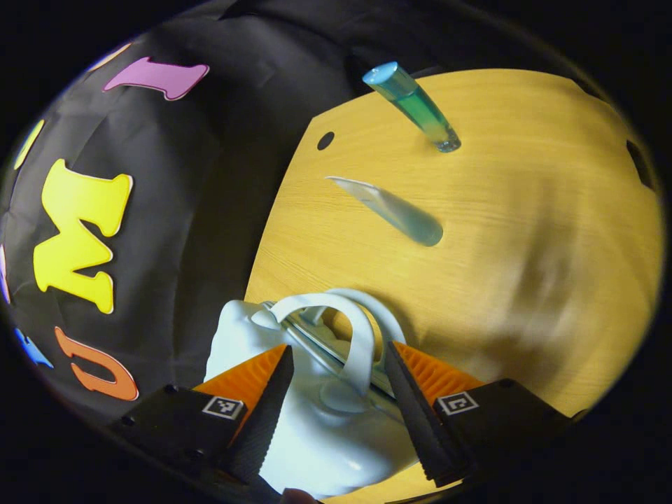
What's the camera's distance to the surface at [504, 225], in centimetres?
Roughly 18.1 cm.
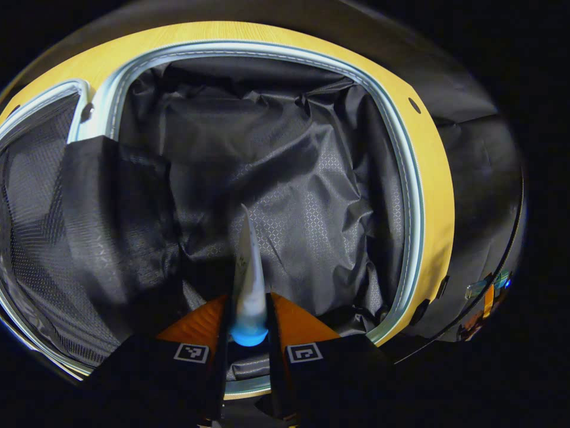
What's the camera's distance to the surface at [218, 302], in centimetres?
Roughly 11.4 cm.
